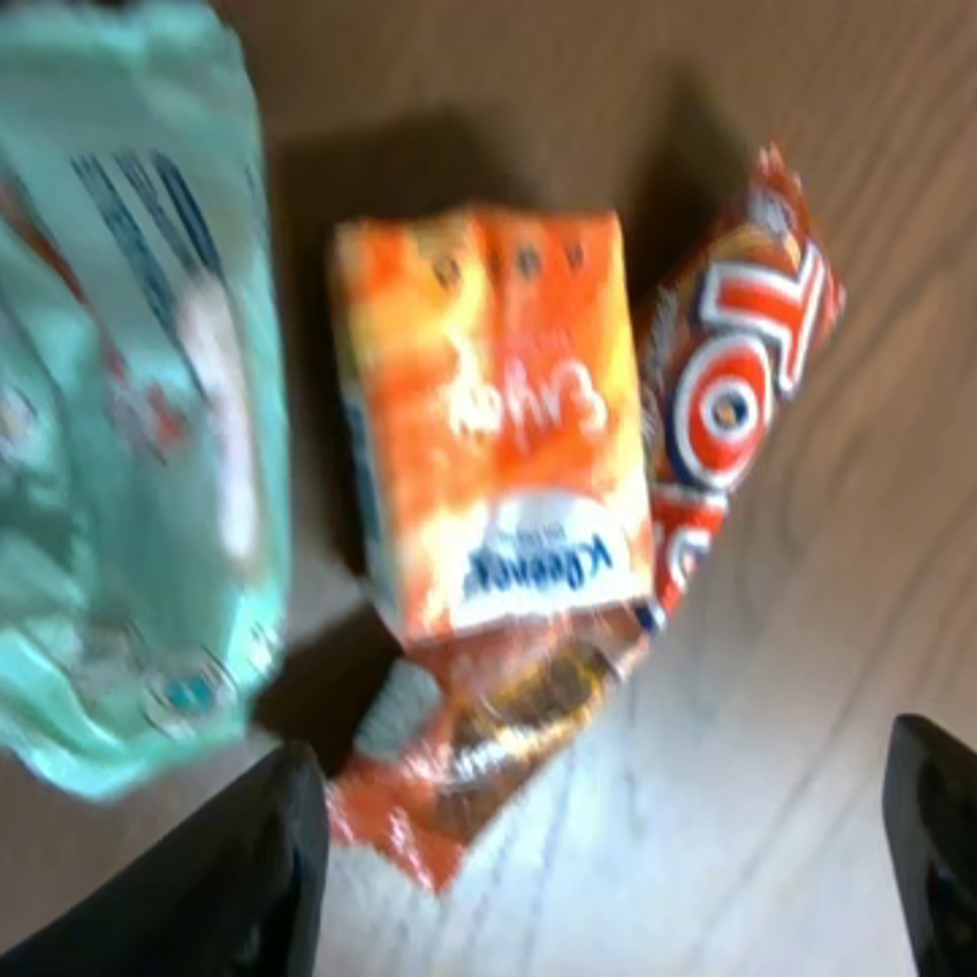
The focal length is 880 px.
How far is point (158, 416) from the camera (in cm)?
12.2
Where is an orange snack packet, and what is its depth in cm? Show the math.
Pixel: (487, 337)
Edges: (468, 209), (517, 619)
Apparent span = √((517 - 468)² + (619 - 209)²) = 413 px
Actual span ≈ 7.5 cm
Depth = focal length · actual span / apparent span = 880 · 7.5 / 413 = 16.0 cm
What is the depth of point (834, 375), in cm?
24.6
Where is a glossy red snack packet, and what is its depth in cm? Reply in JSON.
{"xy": [492, 693], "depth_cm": 17.9}
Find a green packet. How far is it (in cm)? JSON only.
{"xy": [39, 150], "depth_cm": 10.7}
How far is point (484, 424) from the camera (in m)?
0.16
